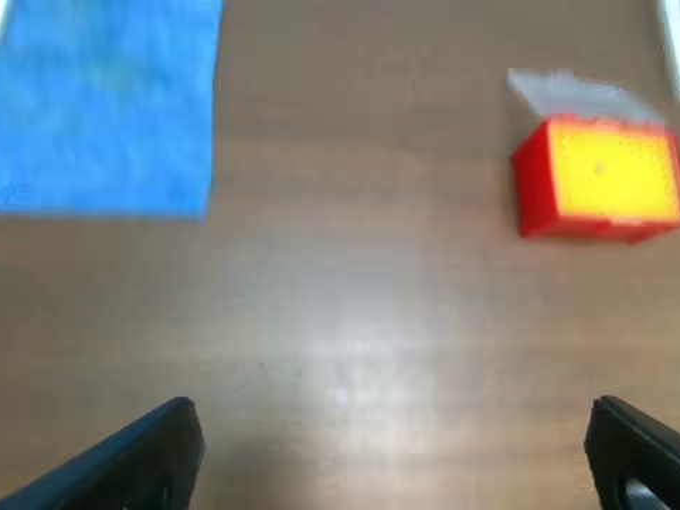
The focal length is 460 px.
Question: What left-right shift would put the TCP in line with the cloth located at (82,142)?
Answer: 23.4 cm left

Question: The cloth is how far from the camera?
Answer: 33.0 cm

